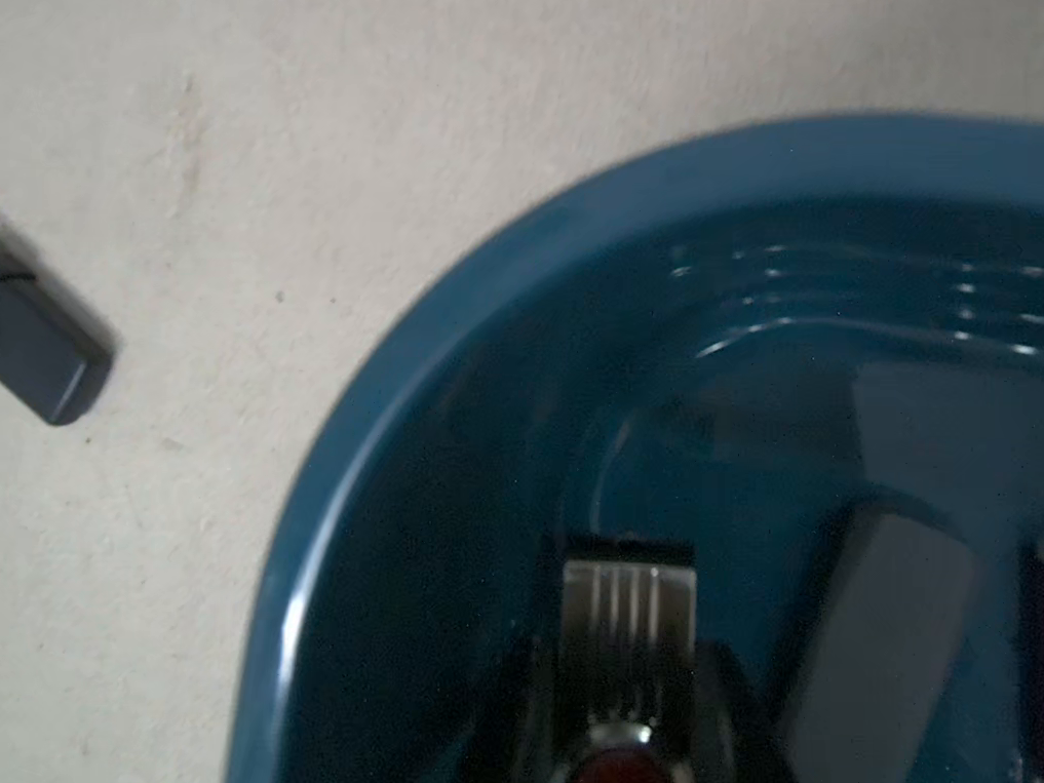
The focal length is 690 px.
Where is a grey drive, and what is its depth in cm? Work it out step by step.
Pixel: (876, 644)
Opposite edges: (798, 665), (933, 714)
Size in the image = √((933 - 798)² + (714 - 665)²) = 144 px
Real size ≈ 2.1 cm
Distance = focal length × real size / size in the image = 690 × 2.1 / 144 = 10.1 cm
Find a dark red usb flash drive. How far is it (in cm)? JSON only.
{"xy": [626, 611], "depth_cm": 8.8}
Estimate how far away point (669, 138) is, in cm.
12.0
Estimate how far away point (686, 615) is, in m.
0.088
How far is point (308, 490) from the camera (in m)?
0.061
